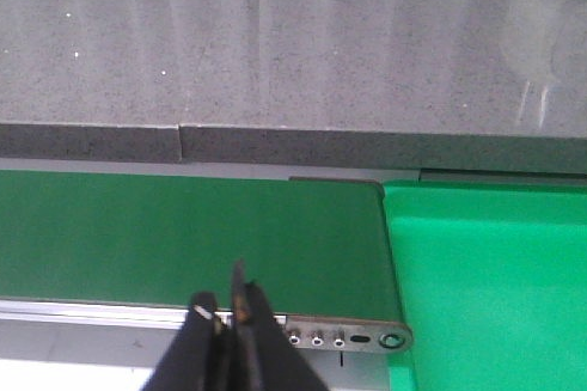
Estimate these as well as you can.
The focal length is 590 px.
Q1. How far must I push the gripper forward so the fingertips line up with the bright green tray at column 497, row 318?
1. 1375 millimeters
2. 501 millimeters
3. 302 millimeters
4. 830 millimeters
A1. 3

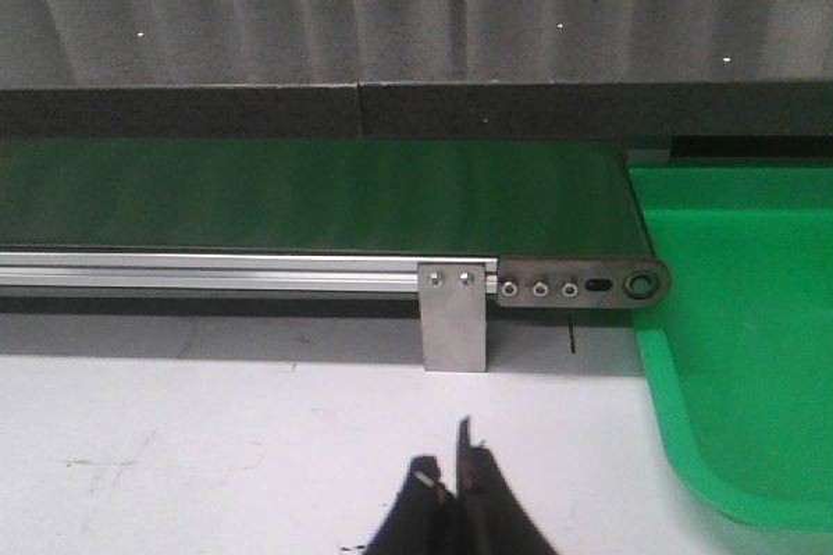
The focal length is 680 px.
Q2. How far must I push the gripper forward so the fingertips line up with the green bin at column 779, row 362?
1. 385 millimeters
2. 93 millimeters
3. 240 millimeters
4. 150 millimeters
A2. 3

